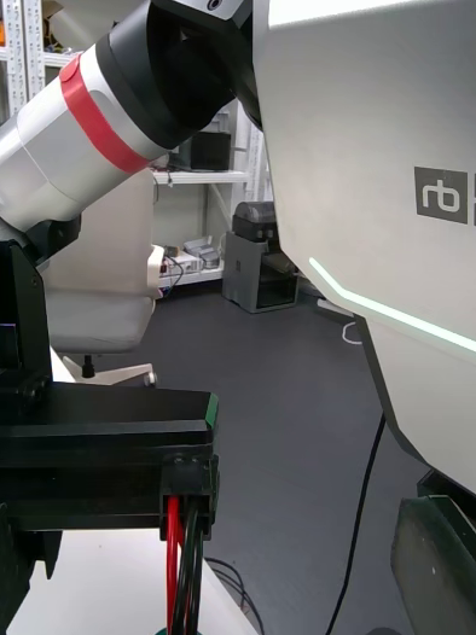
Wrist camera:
### depth of the surface at (456, 569)
Roughly 84 mm from the viewpoint.

### What's the 3D distance the surface at (82, 289) to the surface at (70, 435)?
About 1851 mm apart.

### Tell me the distance from the camera to the surface at (50, 581).
Looks like 448 mm.

### When you look at this photo, can you tell me which of the two, the surface at (70, 435) or the surface at (111, 537), is positioned farther away from the camera that took it?
The surface at (111, 537) is further.

### Looking at this photo, is the surface at (82, 289) or the surface at (460, 158) farther from where the picture was taken?
The farther one is the surface at (82, 289).

### Give me the range from the camera to the surface at (19, 56).
Somewhere near 2381 mm.

